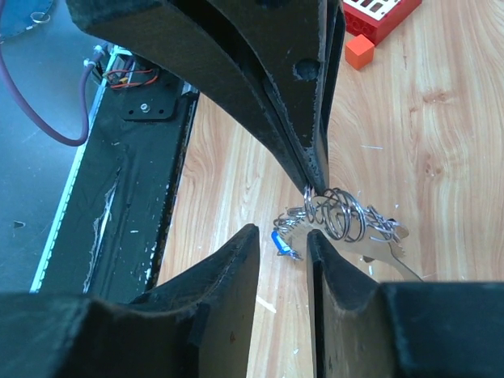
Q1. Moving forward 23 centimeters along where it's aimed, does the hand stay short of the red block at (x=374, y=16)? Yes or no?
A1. Yes

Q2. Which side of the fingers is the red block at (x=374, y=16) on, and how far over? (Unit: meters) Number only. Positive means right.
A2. 0.097

